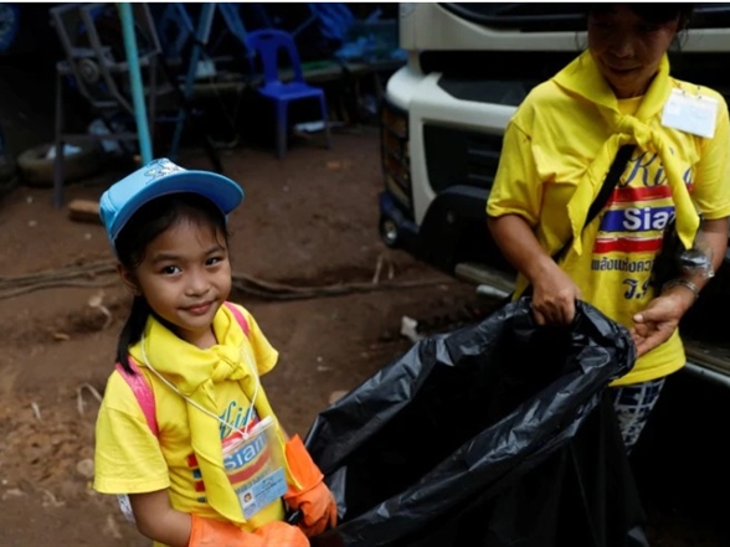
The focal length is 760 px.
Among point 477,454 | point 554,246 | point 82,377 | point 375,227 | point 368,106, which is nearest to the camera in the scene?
point 477,454

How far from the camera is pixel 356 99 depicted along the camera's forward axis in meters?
8.15

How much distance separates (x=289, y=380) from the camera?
3292 mm

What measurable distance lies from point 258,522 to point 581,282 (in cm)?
86

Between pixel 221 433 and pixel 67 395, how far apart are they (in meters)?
2.12

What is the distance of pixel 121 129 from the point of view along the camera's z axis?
20.4ft

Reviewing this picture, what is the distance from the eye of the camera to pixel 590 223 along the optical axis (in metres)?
1.61

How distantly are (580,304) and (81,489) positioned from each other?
190 centimetres

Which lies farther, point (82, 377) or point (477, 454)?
point (82, 377)

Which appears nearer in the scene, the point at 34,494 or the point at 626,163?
the point at 626,163

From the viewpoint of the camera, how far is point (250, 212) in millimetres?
5421

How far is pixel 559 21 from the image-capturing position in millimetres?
2435

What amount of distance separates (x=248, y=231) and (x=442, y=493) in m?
3.88

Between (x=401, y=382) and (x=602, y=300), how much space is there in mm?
489

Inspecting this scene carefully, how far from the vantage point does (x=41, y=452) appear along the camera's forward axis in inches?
111

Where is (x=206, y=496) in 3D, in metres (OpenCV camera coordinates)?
(-0.28, 0.40, 1.35)

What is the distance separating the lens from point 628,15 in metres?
1.46

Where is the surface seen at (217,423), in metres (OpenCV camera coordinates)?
(-0.25, 0.26, 1.31)

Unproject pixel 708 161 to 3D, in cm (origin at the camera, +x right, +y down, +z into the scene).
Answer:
(72, -23, 158)

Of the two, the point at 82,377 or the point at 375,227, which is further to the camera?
the point at 375,227

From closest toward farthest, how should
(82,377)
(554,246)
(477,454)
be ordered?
(477,454) < (554,246) < (82,377)

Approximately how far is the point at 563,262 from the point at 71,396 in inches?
91.1

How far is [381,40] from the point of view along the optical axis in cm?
845
